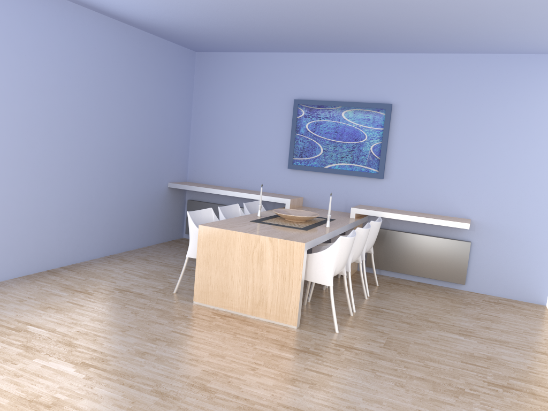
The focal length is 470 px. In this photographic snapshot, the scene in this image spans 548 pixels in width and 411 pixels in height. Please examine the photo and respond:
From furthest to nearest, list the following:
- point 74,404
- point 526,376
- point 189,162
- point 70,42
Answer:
point 189,162, point 70,42, point 526,376, point 74,404

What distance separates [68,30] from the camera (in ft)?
15.4

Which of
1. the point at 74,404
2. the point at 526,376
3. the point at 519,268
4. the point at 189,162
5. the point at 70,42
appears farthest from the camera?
the point at 189,162

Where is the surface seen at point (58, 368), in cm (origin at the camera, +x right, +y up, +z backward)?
(-132, -100, -290)

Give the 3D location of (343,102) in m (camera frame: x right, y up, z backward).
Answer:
(0.86, 1.28, -5.89)

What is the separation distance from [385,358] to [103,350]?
1988mm

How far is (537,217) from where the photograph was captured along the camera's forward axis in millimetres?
5196

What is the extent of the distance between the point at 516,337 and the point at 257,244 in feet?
7.93

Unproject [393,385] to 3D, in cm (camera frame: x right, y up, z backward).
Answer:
(77, -117, -307)

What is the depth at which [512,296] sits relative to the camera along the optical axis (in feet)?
17.6

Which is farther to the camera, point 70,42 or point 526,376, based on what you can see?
point 70,42

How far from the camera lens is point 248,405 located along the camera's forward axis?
8.80ft

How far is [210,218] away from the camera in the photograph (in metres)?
4.80

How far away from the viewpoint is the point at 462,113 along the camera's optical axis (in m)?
5.42

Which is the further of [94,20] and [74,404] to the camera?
[94,20]

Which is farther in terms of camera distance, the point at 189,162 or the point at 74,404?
the point at 189,162

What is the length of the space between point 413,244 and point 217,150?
9.71 ft

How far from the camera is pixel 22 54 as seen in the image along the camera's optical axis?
429cm

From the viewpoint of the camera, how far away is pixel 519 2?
356 centimetres

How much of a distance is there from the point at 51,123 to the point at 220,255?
2191mm

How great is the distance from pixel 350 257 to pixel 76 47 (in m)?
3.46

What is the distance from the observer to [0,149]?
4217 mm

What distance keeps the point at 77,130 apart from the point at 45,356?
106 inches
